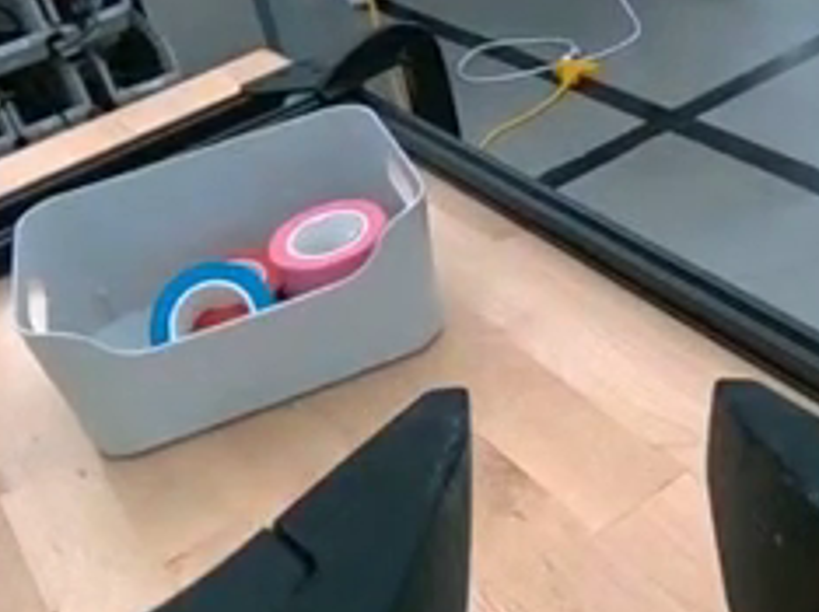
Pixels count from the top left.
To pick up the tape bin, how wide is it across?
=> about 181 mm
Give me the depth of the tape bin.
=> about 608 mm
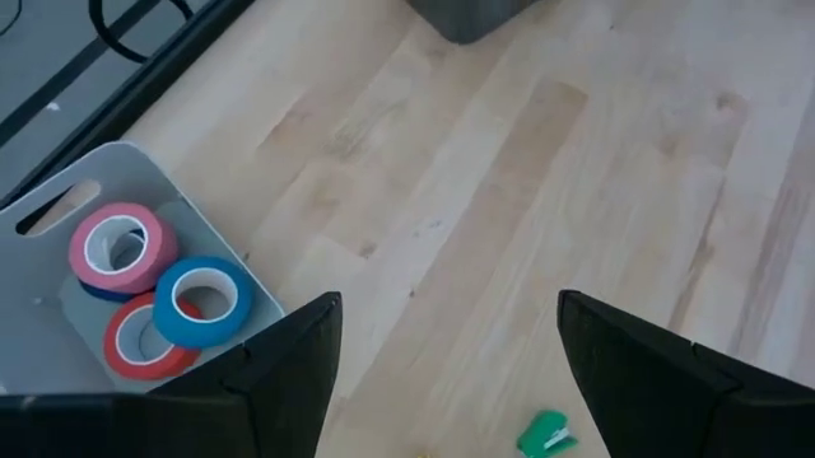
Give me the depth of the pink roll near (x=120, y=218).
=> about 286 mm
